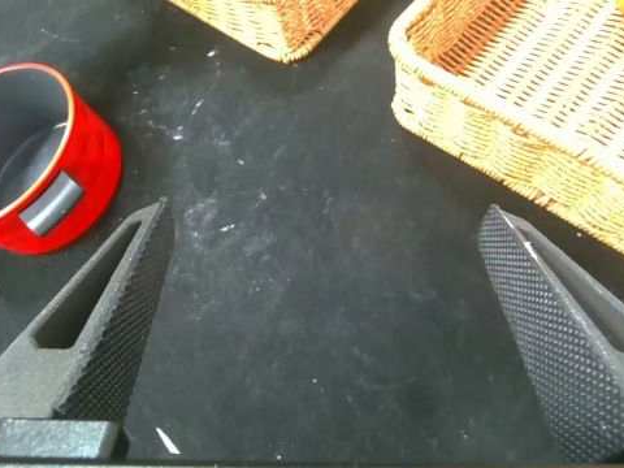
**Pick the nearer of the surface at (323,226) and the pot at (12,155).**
The surface at (323,226)

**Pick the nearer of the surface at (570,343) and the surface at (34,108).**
The surface at (570,343)

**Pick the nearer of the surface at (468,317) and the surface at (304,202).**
The surface at (468,317)

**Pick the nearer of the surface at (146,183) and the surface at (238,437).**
The surface at (238,437)

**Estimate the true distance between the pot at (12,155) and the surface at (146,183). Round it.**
16 centimeters

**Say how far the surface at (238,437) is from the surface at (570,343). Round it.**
23 centimeters

